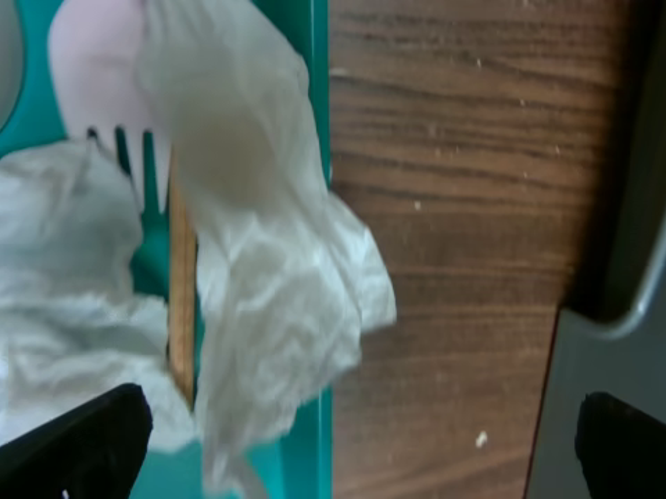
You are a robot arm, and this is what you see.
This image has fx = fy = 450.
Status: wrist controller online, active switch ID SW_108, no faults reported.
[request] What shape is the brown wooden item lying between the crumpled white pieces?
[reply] Long, thin and straight
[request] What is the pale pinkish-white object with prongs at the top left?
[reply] A fork
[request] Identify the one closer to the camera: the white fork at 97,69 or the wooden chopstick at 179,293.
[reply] the white fork
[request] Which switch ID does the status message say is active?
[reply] SW_108
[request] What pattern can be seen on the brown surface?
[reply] Dark wood grain lines
